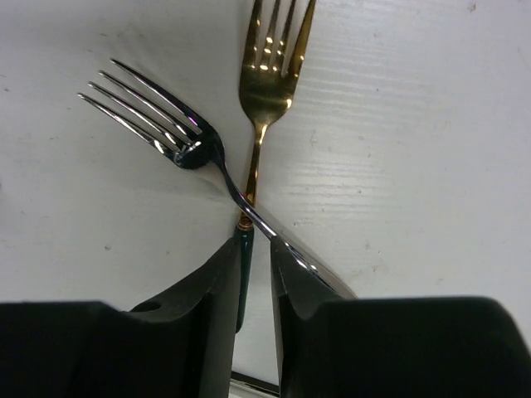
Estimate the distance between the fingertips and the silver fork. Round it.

~2 in

